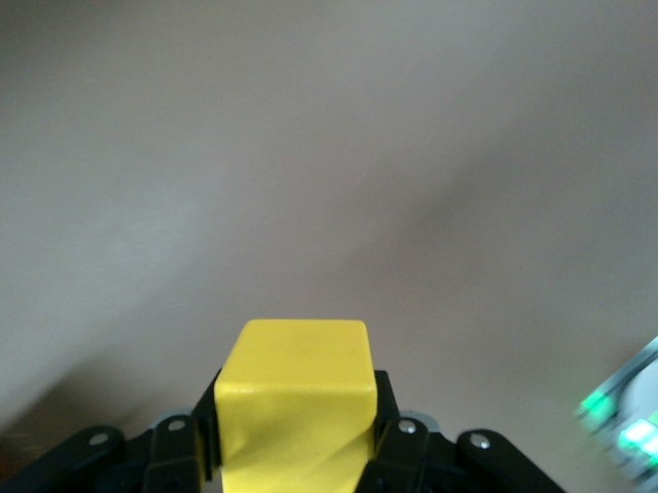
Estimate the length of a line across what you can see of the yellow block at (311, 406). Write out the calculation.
True size ~ 5.0 cm
Edges: (216, 406), (375, 406)
Size in pixels = 375 - 216 = 159 px
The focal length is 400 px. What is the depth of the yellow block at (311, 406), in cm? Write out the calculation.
Distance from the camera = focal length * true size / size in pixels = 400 * 5.0 / 159 = 12.6 cm
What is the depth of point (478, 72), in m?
0.499
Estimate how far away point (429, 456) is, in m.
0.108
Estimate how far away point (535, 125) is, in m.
0.517
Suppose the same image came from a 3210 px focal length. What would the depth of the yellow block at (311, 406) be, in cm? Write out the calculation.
Distance from the camera = focal length * true size / size in pixels = 3210 * 5.0 / 159 = 100.9 cm
